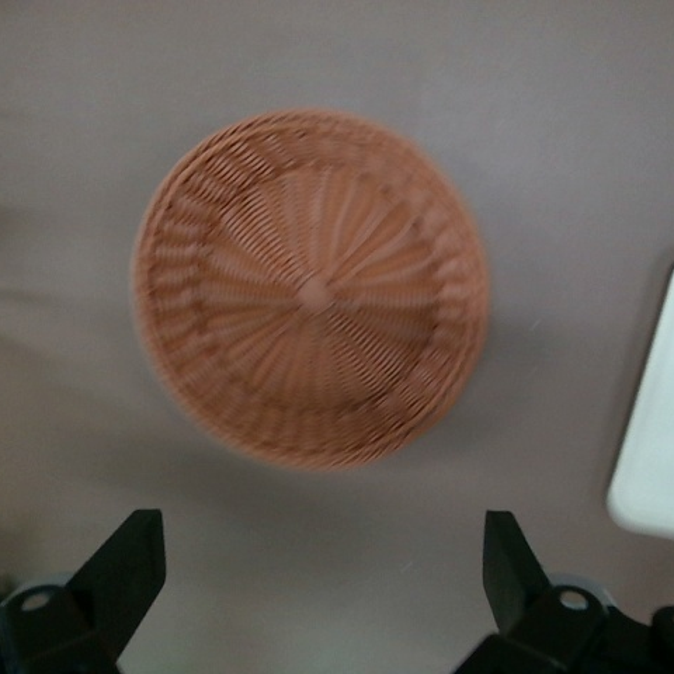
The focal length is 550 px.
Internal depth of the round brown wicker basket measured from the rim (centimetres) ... 4.7cm
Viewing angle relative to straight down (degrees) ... 16 deg
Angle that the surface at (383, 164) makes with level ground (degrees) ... 58 deg
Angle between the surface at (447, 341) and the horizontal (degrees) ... 51 deg
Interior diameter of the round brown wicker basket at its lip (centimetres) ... 27.7cm
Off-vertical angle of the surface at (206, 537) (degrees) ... 90 deg
